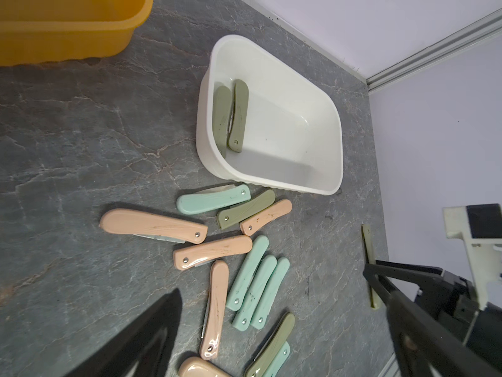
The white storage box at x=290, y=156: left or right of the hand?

right

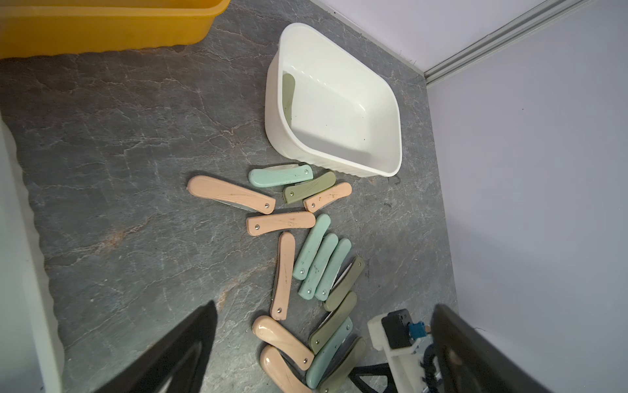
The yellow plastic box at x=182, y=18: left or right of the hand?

left

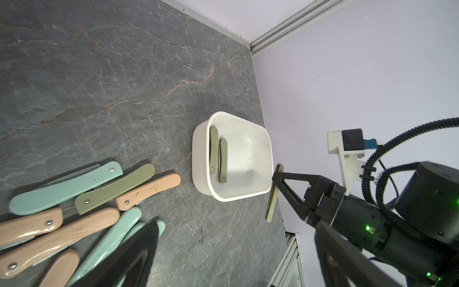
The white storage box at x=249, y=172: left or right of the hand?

right

